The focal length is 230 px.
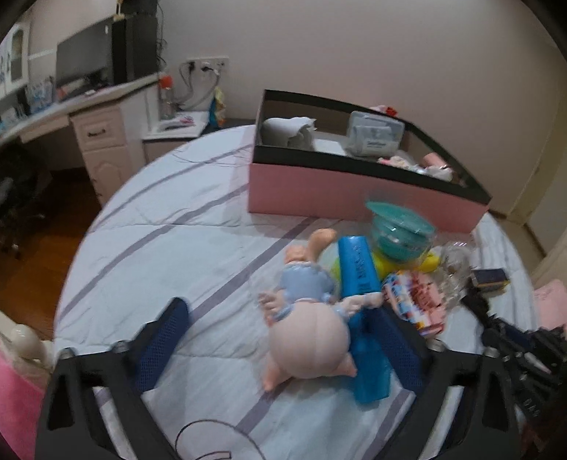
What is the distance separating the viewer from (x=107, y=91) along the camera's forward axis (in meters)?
0.59

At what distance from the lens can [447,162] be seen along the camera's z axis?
26.1 centimetres

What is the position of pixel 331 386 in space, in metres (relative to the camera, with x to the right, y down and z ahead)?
(0.026, 0.082, 0.096)

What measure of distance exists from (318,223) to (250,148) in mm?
147

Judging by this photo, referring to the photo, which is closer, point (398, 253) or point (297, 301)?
point (297, 301)

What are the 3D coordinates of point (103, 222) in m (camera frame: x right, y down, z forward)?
(-0.154, -0.008, 0.149)

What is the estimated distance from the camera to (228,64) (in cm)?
98.1

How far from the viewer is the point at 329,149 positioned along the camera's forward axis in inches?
9.38

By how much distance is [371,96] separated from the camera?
45.24 inches

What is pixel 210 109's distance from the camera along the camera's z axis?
1009mm

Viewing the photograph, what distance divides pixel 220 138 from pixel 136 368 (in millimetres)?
286

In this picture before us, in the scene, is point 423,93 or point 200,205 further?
point 423,93

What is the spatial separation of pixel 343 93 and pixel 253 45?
0.59m

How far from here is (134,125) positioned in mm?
781

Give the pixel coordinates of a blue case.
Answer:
[358,273]

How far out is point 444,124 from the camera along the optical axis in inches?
48.86

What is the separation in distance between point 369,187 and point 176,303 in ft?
0.52

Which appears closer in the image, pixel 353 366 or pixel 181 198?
pixel 353 366
